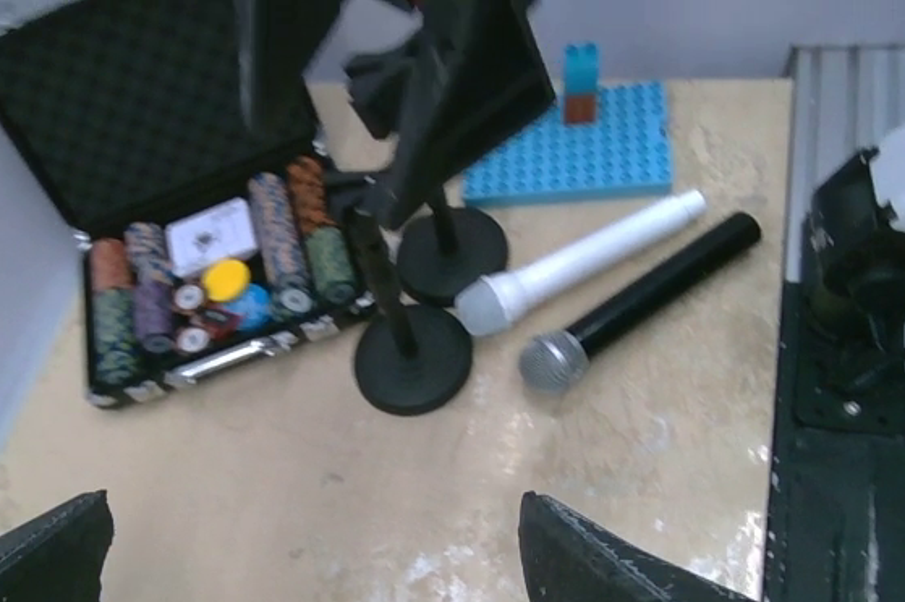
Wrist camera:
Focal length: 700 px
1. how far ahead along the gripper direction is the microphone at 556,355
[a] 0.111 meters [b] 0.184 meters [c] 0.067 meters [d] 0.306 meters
[d] 0.306 meters
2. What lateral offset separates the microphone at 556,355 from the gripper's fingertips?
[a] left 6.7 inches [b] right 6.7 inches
[b] right 6.7 inches
